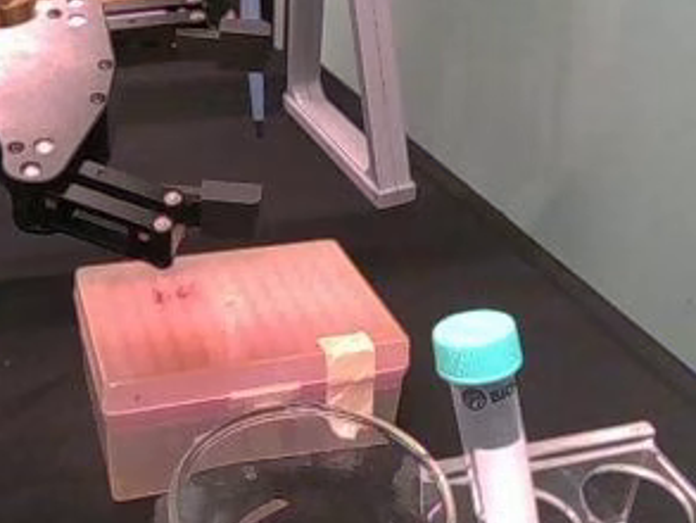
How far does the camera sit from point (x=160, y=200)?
~10.6 inches

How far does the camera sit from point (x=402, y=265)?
~20.0 inches

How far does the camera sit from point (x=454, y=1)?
~49.4 inches

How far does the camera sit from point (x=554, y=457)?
~11.2 inches

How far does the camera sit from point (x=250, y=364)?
~13.3 inches

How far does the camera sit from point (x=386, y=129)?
~21.8 inches

